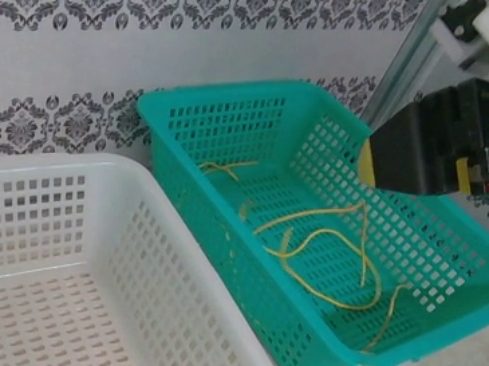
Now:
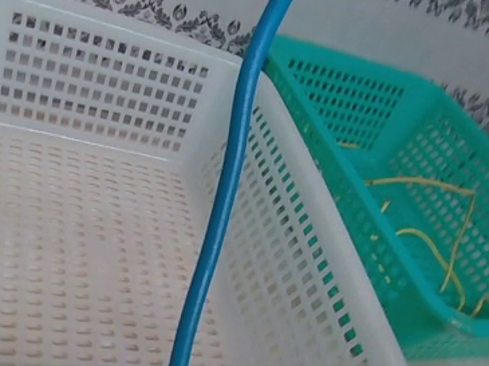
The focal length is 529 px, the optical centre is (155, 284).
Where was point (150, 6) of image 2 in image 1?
[22, 106]
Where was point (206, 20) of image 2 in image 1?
[81, 100]
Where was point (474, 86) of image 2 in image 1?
[349, 72]
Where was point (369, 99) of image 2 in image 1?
[255, 117]
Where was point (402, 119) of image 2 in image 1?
[291, 124]
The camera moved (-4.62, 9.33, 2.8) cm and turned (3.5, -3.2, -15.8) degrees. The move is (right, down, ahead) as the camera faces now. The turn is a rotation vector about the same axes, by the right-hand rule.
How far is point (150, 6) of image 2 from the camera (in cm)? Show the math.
In image 1: (22, 106)
Lens distortion: small
With the camera's turn undone = (22, 106) rotated by (-3.5, 3.2, 15.8) degrees = (102, 118)
Shift in y = 118 - 6 = 112 px
Pixels from centre = 118 - 284 = -166 px
Depth = (focal length × move down - pixels from centre × move ahead) / shift = (529 × 9.33 - (-166) × 2.8) / 112 = (4935.57 - (-464.8)) / 112 = 5400.37 / 112 = 48.2 cm
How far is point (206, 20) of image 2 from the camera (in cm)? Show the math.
In image 1: (81, 100)
Lens distortion: small
With the camera's turn undone = (81, 100) rotated by (-3.5, 3.2, 15.8) degrees = (159, 127)
Shift in y = 127 - 20 = 107 px
Pixels from centre = 127 - 284 = -157 px
Depth = (focal length × move down - pixels from centre × move ahead) / shift = (529 × 9.33 - (-157) × 2.8) / 107 = (4935.57 - (-439.6)) / 107 = 5375.17 / 107 = 50.2 cm
